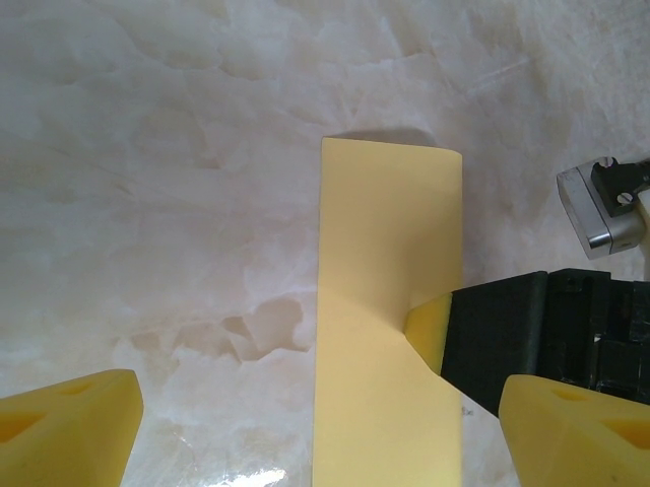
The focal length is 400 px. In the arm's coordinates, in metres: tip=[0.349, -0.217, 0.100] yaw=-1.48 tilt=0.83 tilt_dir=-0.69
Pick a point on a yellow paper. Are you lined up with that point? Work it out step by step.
Yellow paper: pixel (387, 416)
Spot straight below the gripper: (192, 346)
Offset right in the image: about 0.112 m
Offset up in the image: about -0.047 m
Image right, in the arm's axes = (cos(yaw), sin(yaw)) = (cos(-1.48), sin(-1.48)) = (0.091, -0.996)
Image up, in the arm's axes = (-sin(yaw), cos(yaw)) = (0.996, 0.091)
Move = offset right * image right + offset up * image up = 0.112 * (0.091, -0.996) + (-0.047) * (0.996, 0.091) = (-0.037, -0.116) m
Goal = tip + move = (0.349, -0.217) + (-0.037, -0.116) = (0.312, -0.333) m
Distance to move = sqrt((-0.037)^2 + (-0.116)^2) = 0.122 m
Lined up (within 0.02 m)? 0.122 >= 0.02, so no
